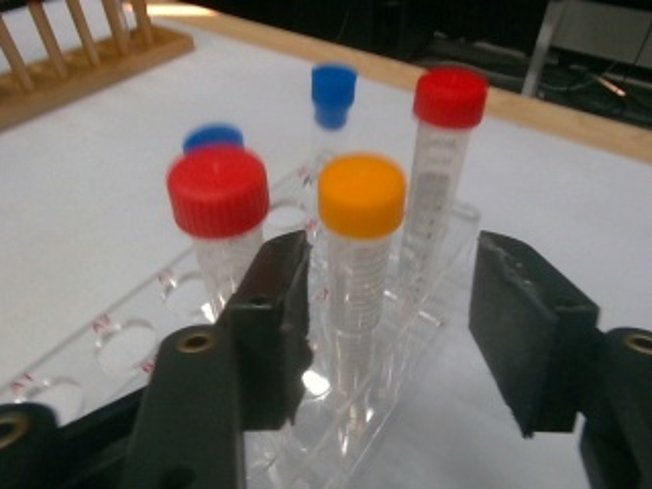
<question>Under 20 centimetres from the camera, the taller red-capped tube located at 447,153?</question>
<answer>yep</answer>
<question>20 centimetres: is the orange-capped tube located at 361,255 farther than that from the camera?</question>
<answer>nope</answer>
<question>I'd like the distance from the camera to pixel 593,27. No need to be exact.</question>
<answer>136 centimetres</answer>
